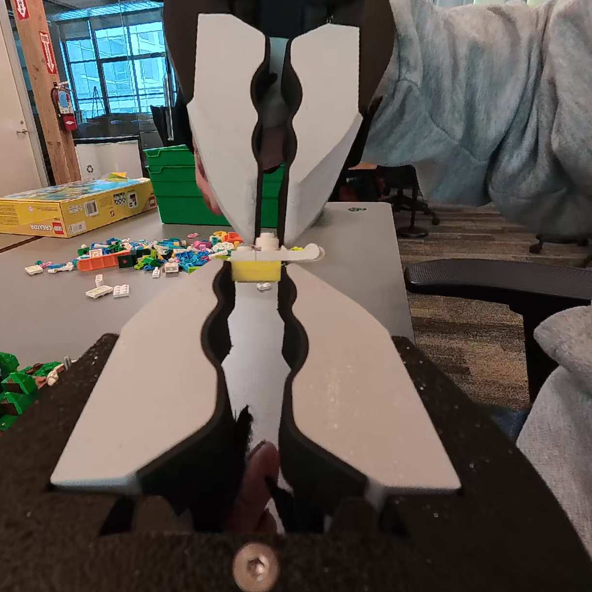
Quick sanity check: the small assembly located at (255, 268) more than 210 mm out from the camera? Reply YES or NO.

NO

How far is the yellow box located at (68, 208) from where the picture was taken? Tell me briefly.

I'd say 607 mm.

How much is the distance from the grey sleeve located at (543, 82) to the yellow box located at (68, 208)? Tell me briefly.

~632 mm

